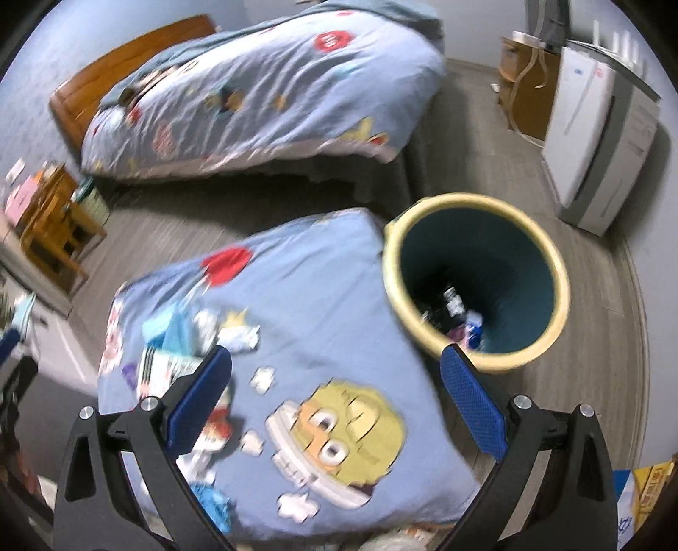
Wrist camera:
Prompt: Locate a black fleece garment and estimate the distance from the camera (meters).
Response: Black fleece garment not visible.

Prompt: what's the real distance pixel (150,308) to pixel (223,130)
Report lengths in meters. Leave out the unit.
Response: 0.470

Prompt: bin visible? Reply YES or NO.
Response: YES.

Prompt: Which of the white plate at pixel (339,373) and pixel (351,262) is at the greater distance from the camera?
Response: No white plate visible.

